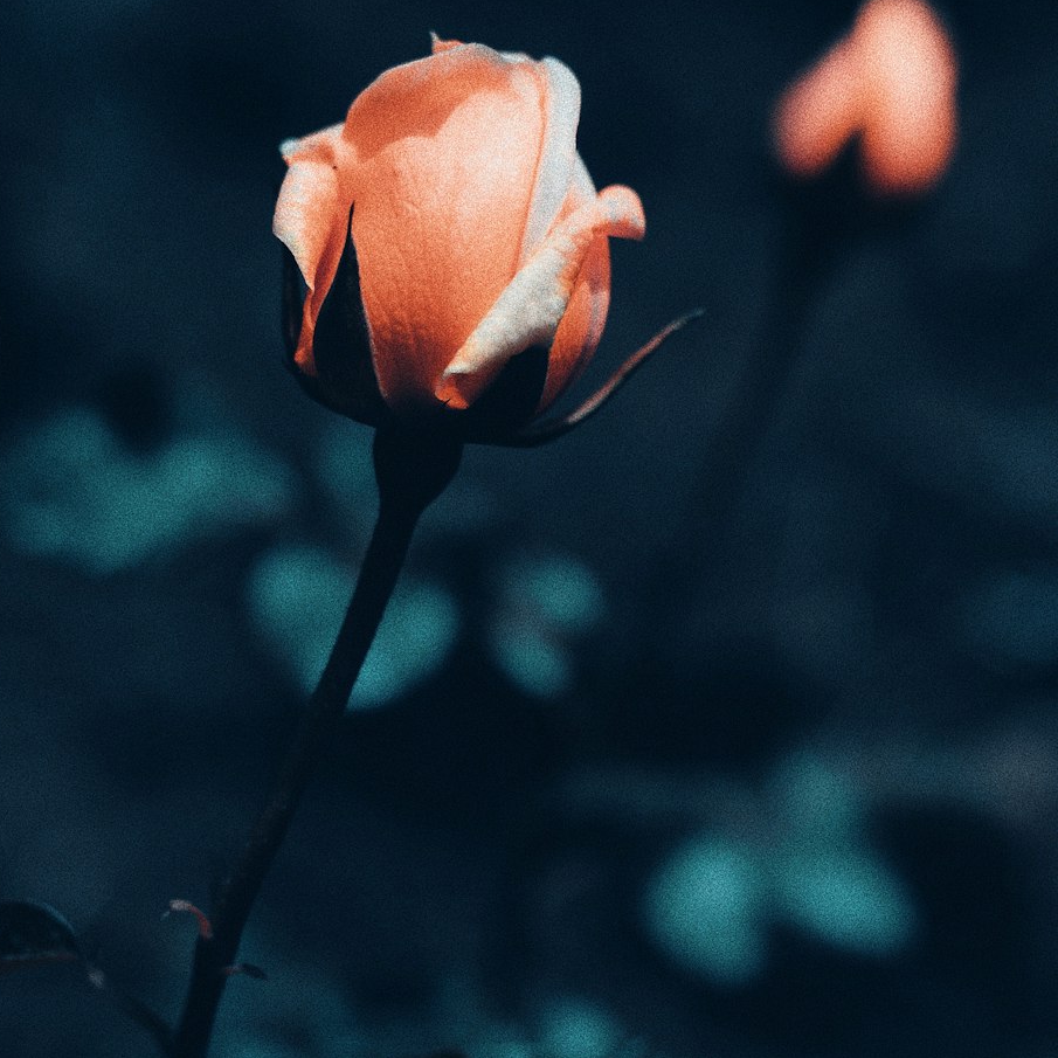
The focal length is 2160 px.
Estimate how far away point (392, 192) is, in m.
0.24
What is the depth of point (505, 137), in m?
0.24
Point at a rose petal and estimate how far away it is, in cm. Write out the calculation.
Pixel: (441, 202)
Edges: (399, 401), (470, 48)
Size in the image = √((470 − 399)² + (401 − 48)²) = 360 px
True size ≈ 4.0 cm
Depth = focal length × true size / size in the image = 2160 × 4.0 / 360 = 24.0 cm
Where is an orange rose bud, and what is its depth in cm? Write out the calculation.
Pixel: (449, 243)
Edges: (403, 417), (499, 56)
Size in the image = √((499 − 403)² + (417 − 56)²) = 374 px
True size ≈ 4.2 cm
Depth = focal length × true size / size in the image = 2160 × 4.2 / 374 = 24.3 cm
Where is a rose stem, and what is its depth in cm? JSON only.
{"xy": [241, 887], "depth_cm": 25.4}
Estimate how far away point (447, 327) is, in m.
0.24
